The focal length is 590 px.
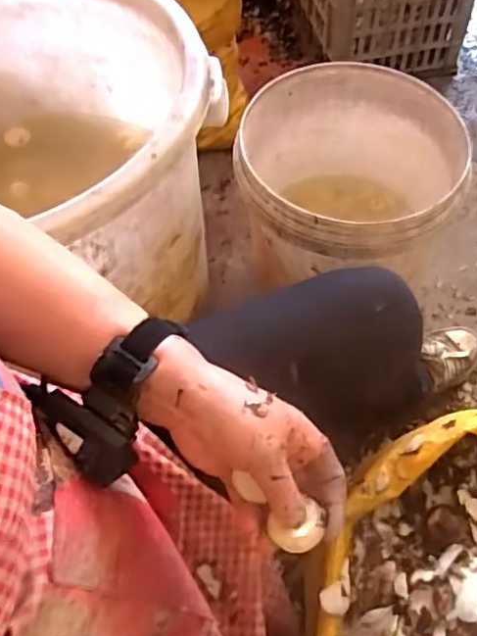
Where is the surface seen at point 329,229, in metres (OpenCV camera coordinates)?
(0.112, -0.106, 0.677)

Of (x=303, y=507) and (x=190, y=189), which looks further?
(x=190, y=189)

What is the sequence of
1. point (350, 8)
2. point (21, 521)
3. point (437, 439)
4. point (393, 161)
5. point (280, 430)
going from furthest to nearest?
1. point (350, 8)
2. point (393, 161)
3. point (437, 439)
4. point (280, 430)
5. point (21, 521)

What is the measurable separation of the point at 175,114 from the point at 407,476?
0.417 meters

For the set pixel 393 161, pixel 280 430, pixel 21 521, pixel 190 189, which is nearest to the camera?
pixel 21 521

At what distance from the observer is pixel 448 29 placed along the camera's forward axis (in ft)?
4.098

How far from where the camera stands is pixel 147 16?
2.349ft

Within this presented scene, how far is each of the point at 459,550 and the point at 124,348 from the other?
337 mm

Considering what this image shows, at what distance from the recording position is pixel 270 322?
0.538m

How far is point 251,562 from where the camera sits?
522 millimetres

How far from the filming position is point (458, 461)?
562mm

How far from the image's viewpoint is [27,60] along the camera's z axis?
0.851 meters

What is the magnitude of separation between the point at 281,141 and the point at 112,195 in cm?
42.4

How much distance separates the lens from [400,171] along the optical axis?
3.031 feet

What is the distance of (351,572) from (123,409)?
0.267m

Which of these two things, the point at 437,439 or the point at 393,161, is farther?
the point at 393,161

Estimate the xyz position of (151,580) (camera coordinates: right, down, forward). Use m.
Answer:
(-0.053, 0.174, 0.429)

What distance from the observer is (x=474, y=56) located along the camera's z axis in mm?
1382

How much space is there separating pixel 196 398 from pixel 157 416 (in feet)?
0.128

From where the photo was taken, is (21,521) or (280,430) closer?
(21,521)

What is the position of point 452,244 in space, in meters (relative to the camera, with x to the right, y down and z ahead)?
(0.413, -0.144, 1.073)

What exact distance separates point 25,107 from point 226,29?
1.316 ft

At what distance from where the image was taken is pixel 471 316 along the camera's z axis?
1.007 m
